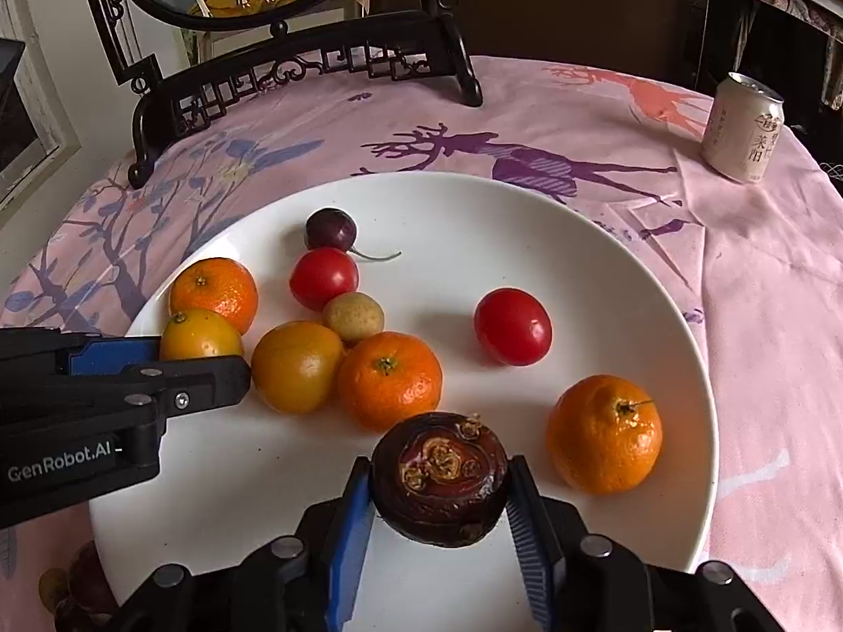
Operator: Would shifting the dark brown wrinkled fruit at x=439, y=466 a little to the right in the picture bring it closer to the orange at x=604, y=433 there?
Robot: yes
Operator: If the image were cropped to keep only x < width / 2, would the orange at x=604, y=433 be cut out?
Robot: yes
